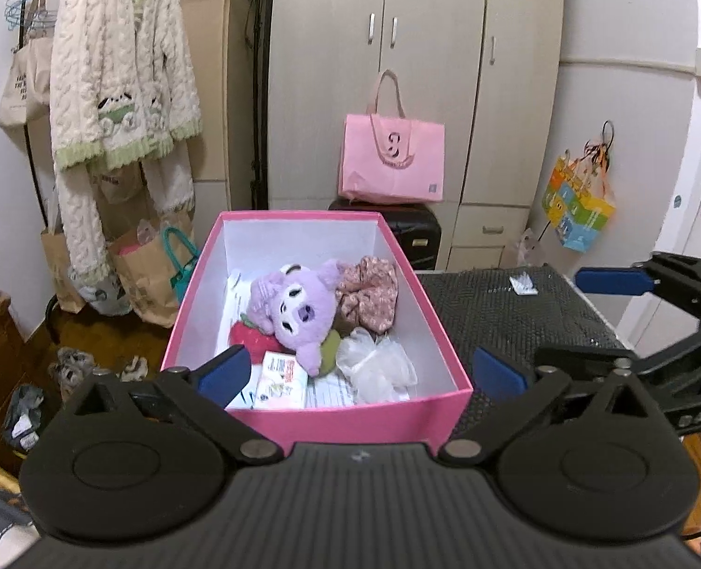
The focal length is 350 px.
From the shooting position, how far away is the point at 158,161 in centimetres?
99.1

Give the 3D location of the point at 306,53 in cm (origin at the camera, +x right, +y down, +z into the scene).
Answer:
(-13.9, -69.6, 88.0)

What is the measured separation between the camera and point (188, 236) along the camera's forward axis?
3.683ft

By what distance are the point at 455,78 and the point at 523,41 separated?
0.321m

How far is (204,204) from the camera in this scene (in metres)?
1.233

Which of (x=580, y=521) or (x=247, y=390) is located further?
(x=247, y=390)

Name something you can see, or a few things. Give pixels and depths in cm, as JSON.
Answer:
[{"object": "pink box", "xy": [354, 424], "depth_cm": 20.2}, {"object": "purple plush toy", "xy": [297, 305], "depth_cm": 31.2}]

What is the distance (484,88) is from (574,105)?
35.5 centimetres

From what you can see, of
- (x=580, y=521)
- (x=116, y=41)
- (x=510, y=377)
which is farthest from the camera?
(x=116, y=41)

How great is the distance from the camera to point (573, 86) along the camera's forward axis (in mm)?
924

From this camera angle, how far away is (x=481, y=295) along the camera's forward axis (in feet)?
1.619

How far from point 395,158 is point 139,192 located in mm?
968

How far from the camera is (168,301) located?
1.019 meters

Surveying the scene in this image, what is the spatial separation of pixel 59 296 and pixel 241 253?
1.199 meters

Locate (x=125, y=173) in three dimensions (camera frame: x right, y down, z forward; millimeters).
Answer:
(-847, -403, 1059)

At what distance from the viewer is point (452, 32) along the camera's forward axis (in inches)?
34.31

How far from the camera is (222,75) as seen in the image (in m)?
0.966

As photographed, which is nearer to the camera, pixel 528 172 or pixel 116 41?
pixel 116 41
